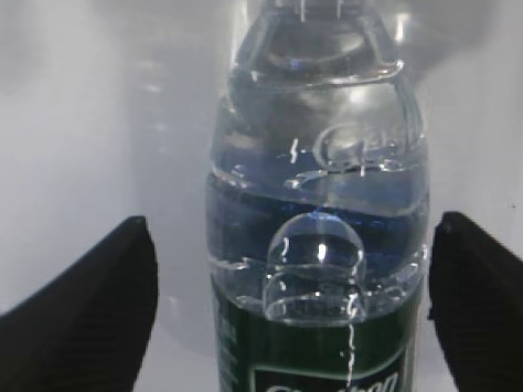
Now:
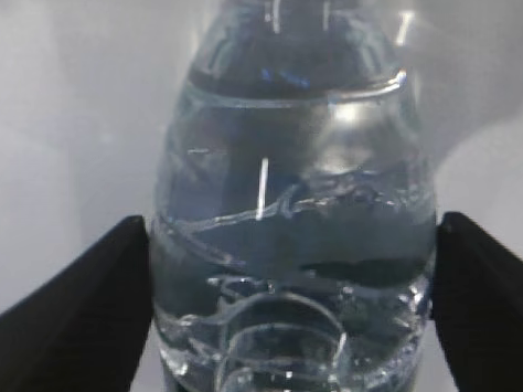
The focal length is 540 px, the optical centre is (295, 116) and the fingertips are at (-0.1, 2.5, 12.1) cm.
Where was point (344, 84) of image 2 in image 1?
[355, 70]
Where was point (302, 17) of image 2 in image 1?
[322, 11]
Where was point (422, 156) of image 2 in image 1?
[417, 130]
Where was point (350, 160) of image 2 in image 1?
[361, 133]
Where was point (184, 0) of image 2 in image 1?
[232, 4]
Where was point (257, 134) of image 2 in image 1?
[289, 113]
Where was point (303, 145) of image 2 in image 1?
[325, 120]
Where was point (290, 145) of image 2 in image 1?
[315, 121]
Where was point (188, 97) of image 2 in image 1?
[233, 85]
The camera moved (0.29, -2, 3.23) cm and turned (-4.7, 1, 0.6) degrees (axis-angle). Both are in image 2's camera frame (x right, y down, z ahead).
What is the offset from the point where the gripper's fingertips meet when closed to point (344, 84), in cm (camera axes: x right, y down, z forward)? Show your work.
In image 1: (355, 70)
Lens distortion: small
With the camera's turn undone = (355, 70) rotated by (4.7, -1, -0.6) degrees = (345, 25)
Parallax in y = 25 − 84 = -59 px
Pixels from centre = 25 − 116 = -91 px
Depth = (focal length × move down − pixels from centre × move ahead) ÷ parallax = (540 × (-2) − (-91) × 3.23) ÷ (-59) = (-1080 − (-293.93)) ÷ (-59) = -786.07 ÷ (-59) = 13.3 cm
Right of the camera = (x − centre x) × depth ÷ focal length = (344 − 295) × 13.3 ÷ 540 = 1.2 cm
Down from the camera = (y − centre y) × depth ÷ focal length = (84 − 116) × 13.3 ÷ 540 = -0.8 cm
From the fingertips = (right, down, depth) − fingertips = (1.2, -0.8, 13.3) − (-0.1, 2.5, 12.1) = (1.3, -3.3, 1.2) cm
Between the fingers? no
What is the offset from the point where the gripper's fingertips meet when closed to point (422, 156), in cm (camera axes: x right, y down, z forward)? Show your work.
In image 1: (417, 130)
Lens distortion: small
With the camera's turn undone = (417, 130) rotated by (4.7, -1, -0.6) degrees = (407, 84)
Parallax in y = 84 − 156 = -72 px
Pixels from centre = 84 − 116 = -32 px
Depth = (focal length × move down − pixels from centre × move ahead) ÷ parallax = (540 × (-2) − (-32) × 3.23) ÷ (-72) = (-1080 − (-103.36)) ÷ (-72) = -976.64 ÷ (-72) = 13.6 cm
Right of the camera = (x − centre x) × depth ÷ focal length = (422 − 295) × 13.6 ÷ 540 = 3.2 cm
Down from the camera = (y − centre y) × depth ÷ focal length = (156 − 116) × 13.6 ÷ 540 = 1.0 cm
From the fingertips = (right, down, depth) − fingertips = (3.2, 1.0, 13.6) − (-0.1, 2.5, 12.1) = (3.3, -1.5, 1.5) cm
Between the fingers? no
